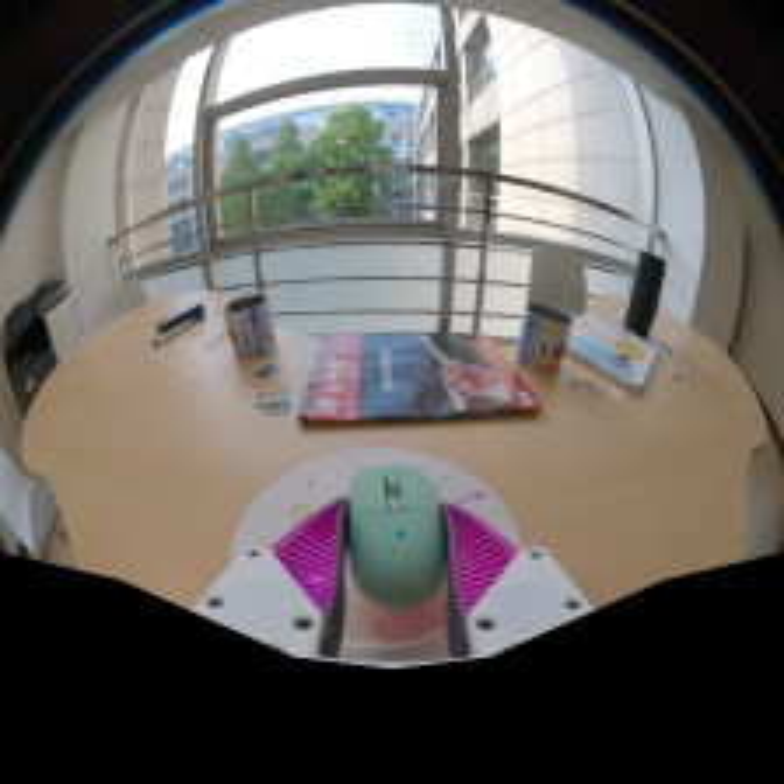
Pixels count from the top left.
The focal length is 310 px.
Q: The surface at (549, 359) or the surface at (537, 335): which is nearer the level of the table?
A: surface at (549, 359)
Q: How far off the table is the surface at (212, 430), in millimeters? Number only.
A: 0
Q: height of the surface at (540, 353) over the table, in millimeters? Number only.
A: 39
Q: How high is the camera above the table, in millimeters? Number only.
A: 229
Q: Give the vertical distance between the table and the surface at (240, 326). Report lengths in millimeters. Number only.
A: 64
